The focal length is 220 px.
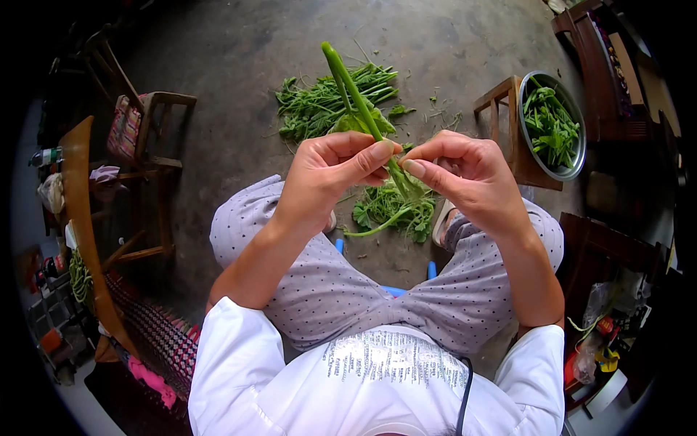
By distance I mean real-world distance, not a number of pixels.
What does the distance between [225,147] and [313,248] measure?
0.62 metres

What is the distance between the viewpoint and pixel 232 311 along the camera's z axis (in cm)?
23.6

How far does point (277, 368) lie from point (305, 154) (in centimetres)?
24.5

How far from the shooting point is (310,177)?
0.18 metres

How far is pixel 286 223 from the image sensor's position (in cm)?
18.8

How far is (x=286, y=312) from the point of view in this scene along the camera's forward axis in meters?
0.35

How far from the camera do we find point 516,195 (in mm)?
145

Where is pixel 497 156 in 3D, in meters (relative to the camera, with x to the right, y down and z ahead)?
(0.116, -0.049, 0.145)

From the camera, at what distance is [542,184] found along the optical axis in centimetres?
40.3

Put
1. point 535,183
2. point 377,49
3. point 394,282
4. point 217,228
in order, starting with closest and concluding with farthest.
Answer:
1. point 217,228
2. point 535,183
3. point 377,49
4. point 394,282

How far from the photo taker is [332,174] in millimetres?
174

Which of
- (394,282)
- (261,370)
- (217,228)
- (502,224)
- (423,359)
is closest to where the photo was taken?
(502,224)

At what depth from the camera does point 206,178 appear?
0.77 m

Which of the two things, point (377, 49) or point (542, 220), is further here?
point (377, 49)

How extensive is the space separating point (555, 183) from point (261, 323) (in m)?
0.70

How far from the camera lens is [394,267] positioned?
31.15 inches

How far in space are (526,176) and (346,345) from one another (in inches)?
20.36

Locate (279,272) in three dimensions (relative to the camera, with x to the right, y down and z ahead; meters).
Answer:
(-0.087, 0.065, 0.256)

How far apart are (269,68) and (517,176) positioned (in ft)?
2.83

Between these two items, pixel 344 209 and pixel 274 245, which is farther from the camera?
pixel 344 209

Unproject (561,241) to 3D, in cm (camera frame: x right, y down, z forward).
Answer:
(32.0, 3.5, 22.6)

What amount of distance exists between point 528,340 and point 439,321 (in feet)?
0.63

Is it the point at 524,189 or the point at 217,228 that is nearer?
the point at 217,228
